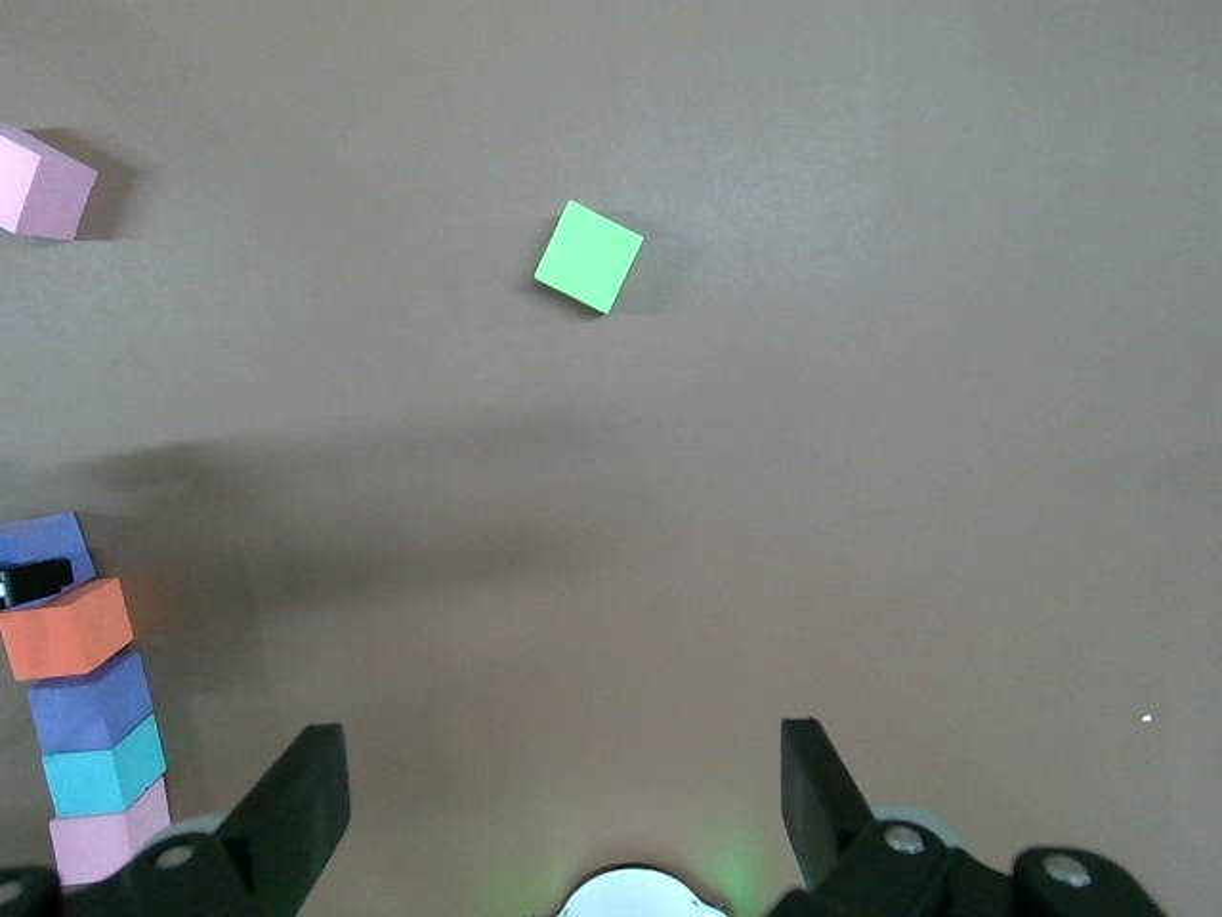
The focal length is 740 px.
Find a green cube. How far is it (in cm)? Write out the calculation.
Pixel: (589, 256)
Edge pixels: (568, 299), (606, 218)
Size in pixels = sqrt((606 - 568)^2 + (299 - 218)^2) = 89 px
Real size ≈ 6.4 cm
Depth = focal length * real size / size in pixels = 740 * 6.4 / 89 = 53.2 cm
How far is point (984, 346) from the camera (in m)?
0.609
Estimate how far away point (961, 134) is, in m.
0.575
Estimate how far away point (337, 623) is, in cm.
65.6
